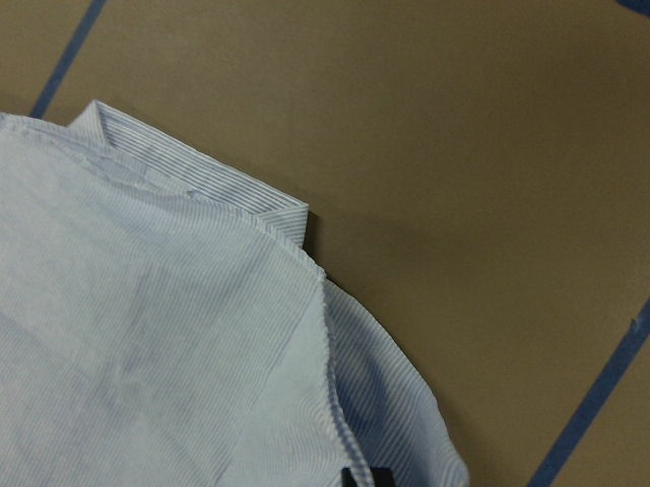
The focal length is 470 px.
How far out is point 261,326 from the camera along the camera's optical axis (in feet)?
0.917

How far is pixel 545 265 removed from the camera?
26.4 centimetres

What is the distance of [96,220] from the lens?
0.307 metres

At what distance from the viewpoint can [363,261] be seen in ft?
0.932

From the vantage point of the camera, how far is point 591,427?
0.254m

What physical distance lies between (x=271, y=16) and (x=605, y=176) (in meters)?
0.223

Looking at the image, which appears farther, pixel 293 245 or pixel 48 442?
pixel 48 442

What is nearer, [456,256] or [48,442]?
[456,256]

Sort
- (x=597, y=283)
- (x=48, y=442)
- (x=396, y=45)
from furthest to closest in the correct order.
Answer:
(x=48, y=442) → (x=396, y=45) → (x=597, y=283)

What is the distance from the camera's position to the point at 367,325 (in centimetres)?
27.1

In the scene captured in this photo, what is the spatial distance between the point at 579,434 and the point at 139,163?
0.308 metres

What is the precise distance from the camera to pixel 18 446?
312mm

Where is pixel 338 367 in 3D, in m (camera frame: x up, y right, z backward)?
(-0.071, 0.007, -0.264)

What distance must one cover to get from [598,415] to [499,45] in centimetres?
21.6

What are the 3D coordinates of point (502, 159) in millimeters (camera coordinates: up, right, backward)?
(48, 102, -272)

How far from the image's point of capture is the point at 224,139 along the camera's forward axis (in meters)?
0.303

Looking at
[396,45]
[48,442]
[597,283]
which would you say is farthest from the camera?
[48,442]

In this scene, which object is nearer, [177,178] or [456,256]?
[456,256]

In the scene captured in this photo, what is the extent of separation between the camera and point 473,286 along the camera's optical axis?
0.889 ft

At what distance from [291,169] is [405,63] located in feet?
0.311

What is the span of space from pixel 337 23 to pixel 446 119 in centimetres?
9.2

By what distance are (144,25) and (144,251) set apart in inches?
6.02

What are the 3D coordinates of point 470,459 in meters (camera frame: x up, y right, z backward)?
(-0.123, 0.082, -0.265)
